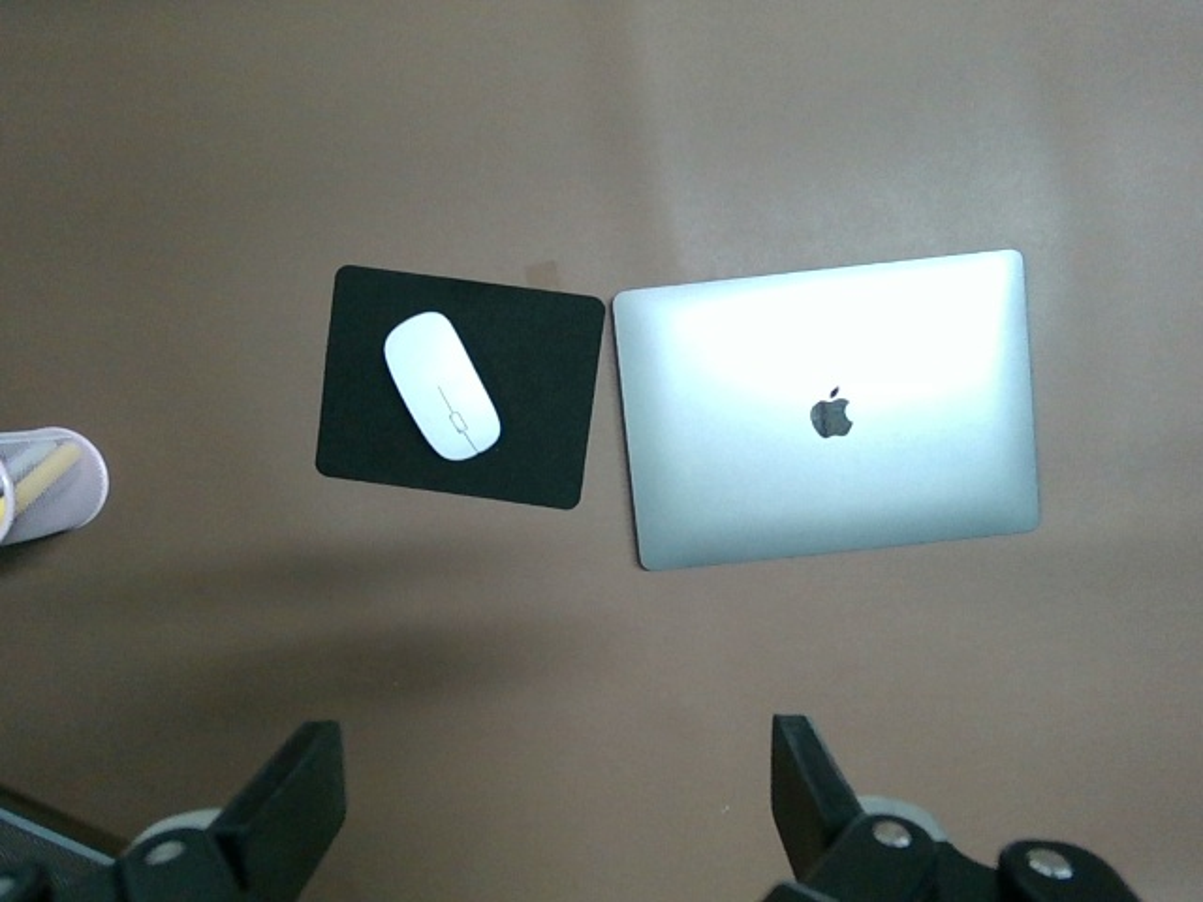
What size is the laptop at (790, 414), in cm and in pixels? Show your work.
Physical size ≈ 30.3 cm
Edges: (627, 432), (1030, 389)
Size in pixels = √((1030 − 627)² + (432 − 389)²) = 405 px
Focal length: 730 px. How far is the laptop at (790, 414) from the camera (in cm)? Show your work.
Depth = focal length × physical size ÷ size in pixels = 730 × 30.3 ÷ 405 = 54.6 cm
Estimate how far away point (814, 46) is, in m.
0.529
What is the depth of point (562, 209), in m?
0.542
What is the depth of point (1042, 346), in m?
0.541
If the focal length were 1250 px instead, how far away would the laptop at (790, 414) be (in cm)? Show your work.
Depth = focal length × physical size ÷ size in pixels = 1250 × 30.3 ÷ 405 = 93.5 cm
